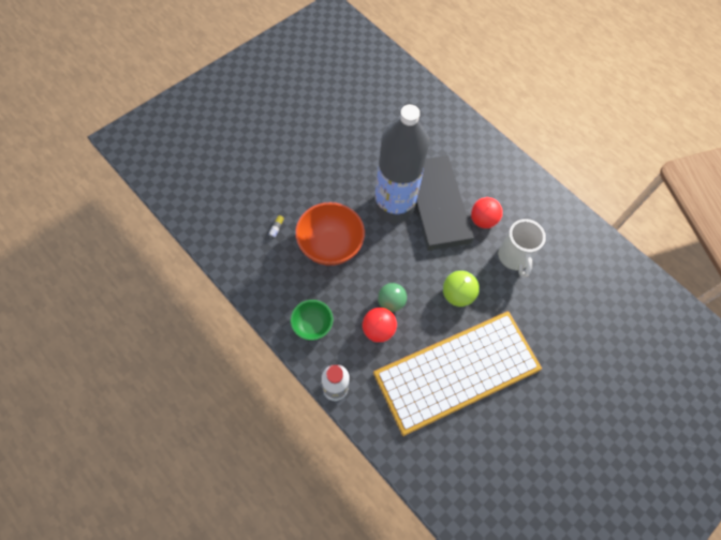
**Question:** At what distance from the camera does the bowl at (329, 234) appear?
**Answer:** around 123 cm

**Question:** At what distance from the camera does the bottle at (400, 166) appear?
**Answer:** around 105 cm

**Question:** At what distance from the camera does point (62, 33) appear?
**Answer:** around 247 cm

